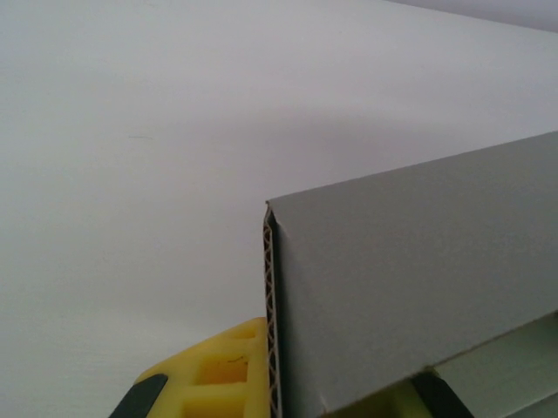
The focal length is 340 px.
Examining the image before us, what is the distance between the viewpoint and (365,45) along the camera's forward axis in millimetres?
395

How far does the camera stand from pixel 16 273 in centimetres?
21.7

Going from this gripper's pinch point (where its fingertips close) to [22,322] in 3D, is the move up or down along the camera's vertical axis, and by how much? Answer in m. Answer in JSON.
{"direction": "down", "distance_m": 0.035}

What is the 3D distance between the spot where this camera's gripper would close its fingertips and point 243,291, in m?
0.153

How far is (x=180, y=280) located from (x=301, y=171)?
13.6 centimetres

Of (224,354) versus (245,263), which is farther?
(245,263)

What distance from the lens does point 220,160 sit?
0.938 feet

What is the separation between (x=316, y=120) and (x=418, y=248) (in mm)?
269

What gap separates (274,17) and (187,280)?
309mm

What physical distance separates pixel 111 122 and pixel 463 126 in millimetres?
351

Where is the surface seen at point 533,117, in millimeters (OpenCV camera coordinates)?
(303, -108, 400)

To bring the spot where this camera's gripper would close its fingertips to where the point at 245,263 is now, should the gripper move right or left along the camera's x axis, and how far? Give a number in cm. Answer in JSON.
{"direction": "left", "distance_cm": 2.5}

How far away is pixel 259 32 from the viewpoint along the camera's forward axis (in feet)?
1.203

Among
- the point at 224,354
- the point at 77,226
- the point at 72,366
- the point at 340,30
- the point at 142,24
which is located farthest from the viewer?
the point at 340,30

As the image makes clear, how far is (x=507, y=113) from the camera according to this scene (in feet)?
1.290

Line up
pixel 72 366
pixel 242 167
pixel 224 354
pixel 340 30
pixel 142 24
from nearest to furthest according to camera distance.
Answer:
pixel 224 354 < pixel 72 366 < pixel 242 167 < pixel 142 24 < pixel 340 30

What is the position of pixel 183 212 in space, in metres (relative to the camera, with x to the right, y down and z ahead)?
(-0.071, 0.002, 0.259)

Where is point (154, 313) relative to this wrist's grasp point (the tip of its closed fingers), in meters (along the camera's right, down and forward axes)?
(-0.082, 0.034, 0.131)

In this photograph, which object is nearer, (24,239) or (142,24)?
(24,239)

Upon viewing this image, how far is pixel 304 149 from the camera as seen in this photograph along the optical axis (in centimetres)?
30.9

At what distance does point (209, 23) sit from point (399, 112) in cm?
22.0

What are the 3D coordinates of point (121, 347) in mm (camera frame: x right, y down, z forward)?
(-97, 86, 211)

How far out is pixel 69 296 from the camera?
21.8 cm

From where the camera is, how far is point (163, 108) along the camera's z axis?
0.297 metres

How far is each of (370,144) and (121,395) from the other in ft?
0.926

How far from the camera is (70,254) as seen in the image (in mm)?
229

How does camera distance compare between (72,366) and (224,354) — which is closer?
(224,354)
